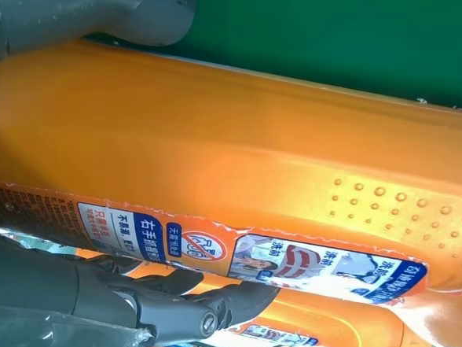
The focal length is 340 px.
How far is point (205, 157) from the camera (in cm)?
10.7
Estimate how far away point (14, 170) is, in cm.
12.1
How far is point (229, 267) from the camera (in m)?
0.133
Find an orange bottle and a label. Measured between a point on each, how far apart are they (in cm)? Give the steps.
Orange bottle: pixel (329, 192), depth ≈ 10.4 cm
Label: pixel (364, 273), depth ≈ 11.5 cm
Offset across the image ≈ 3.2 cm
Depth offset = 11.5 - 10.4 = 1.1 cm
Distance = √(offset across the image² + depth offset²) = √(3.2² + 1.1²) = 3.4 cm
